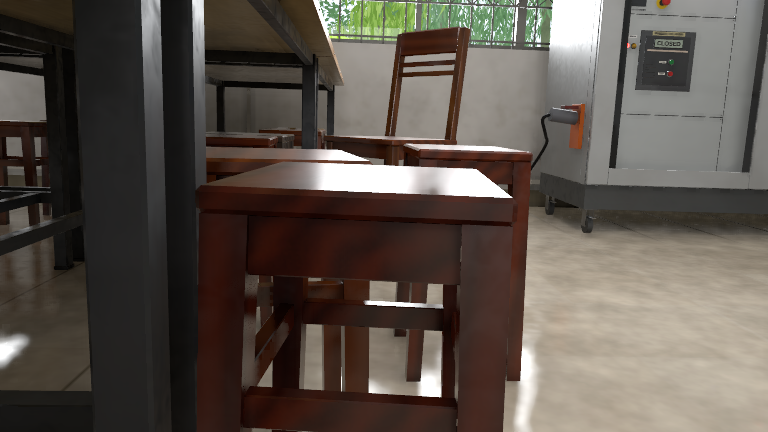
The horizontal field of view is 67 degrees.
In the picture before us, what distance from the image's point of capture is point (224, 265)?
414 millimetres

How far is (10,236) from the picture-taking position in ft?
3.997

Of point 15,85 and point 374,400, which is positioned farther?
point 15,85

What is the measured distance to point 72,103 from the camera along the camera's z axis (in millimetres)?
1933

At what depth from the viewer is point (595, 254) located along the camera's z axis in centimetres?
242.6

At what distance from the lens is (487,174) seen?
1.131 meters

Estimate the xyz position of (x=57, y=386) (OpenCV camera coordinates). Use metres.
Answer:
(-0.622, 0.325, 1.100)

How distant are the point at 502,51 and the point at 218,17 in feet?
8.971

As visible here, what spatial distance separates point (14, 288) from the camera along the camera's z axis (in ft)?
5.550

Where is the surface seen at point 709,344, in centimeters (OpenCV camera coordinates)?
(81.0, 32.0, 143.7)

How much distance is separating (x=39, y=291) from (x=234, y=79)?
1.867 m

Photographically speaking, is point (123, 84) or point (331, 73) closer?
point (123, 84)

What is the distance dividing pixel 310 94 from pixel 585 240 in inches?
61.26

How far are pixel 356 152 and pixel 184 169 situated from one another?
163.3cm

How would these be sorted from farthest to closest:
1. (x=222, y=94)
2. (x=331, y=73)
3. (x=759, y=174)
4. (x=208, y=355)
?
(x=222, y=94) > (x=759, y=174) > (x=331, y=73) > (x=208, y=355)

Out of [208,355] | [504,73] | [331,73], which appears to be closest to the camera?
[208,355]

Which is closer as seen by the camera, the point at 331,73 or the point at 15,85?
the point at 331,73

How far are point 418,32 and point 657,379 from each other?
1600mm

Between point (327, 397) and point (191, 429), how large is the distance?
0.560 feet

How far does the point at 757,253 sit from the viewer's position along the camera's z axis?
2.562m

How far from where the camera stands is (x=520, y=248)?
1.152 meters

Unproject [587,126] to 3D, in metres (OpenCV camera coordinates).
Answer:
(0.988, -0.434, 2.801)

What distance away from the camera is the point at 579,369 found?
4.135 ft
